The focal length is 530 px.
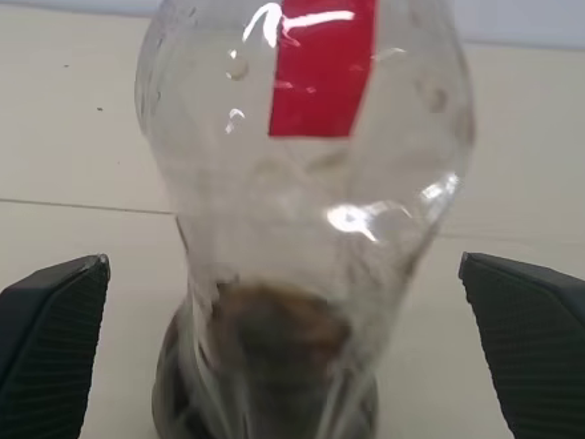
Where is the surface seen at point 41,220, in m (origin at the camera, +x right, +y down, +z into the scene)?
(-0.109, 0.000, 0.219)

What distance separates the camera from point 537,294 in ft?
0.27

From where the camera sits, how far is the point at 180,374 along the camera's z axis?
13.1 centimetres

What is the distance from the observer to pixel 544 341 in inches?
3.14

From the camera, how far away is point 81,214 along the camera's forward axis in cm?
22.4

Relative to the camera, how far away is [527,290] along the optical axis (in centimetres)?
8.5

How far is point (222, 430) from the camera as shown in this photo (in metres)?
0.12

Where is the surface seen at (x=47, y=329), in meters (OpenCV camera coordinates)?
(-0.034, 0.015, 0.069)

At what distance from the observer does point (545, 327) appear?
8.0 centimetres

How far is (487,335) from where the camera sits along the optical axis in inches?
3.83

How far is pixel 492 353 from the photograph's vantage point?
9.5 centimetres

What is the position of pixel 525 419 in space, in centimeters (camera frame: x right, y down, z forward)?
(3.6, 3.1, 8.4)
